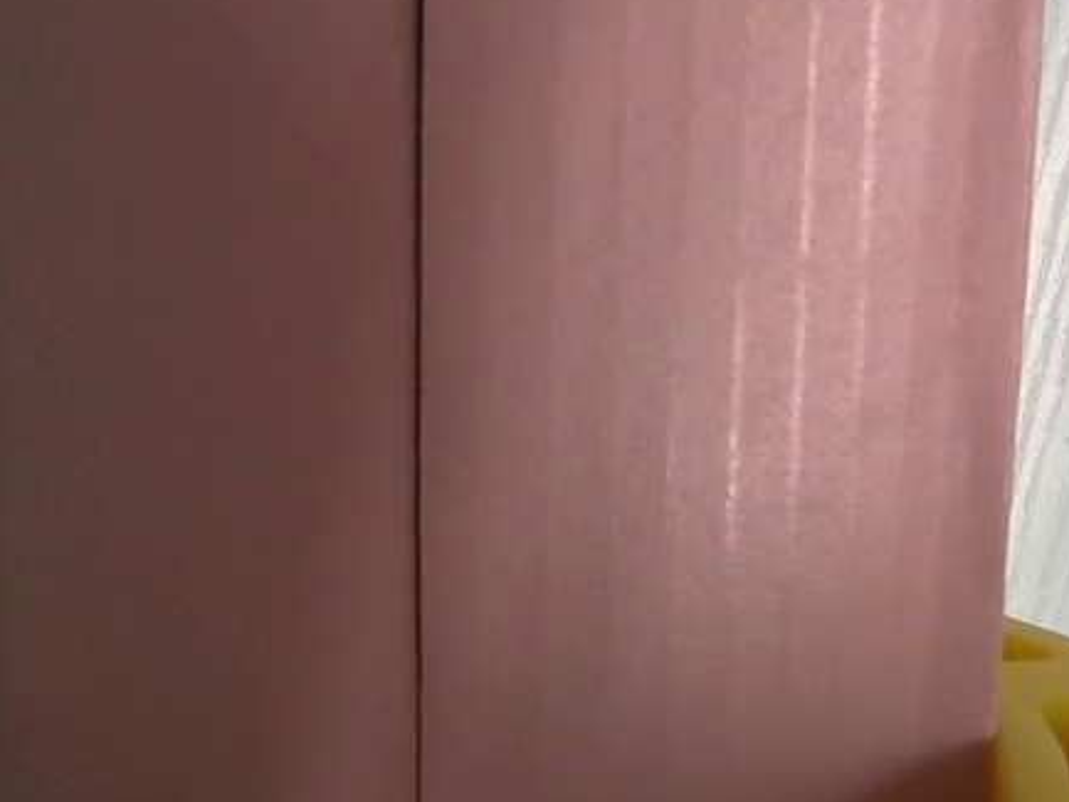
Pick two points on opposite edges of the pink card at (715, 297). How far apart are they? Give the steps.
Actual size ≈ 3.6 cm
Opposite edges: (422, 293), (1022, 303)
Apparent size = √((1022 - 422)² + (303 - 293)²) = 600 px
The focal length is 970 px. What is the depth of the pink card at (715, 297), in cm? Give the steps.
Depth = focal length × actual size / apparent size = 970 × 3.6 / 600 = 5.8 cm
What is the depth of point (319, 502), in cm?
5.6
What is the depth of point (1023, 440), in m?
0.166
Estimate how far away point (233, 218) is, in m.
0.053
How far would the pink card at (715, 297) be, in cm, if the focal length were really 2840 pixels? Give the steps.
Depth = focal length × actual size / apparent size = 2840 × 3.6 / 600 = 17.0 cm
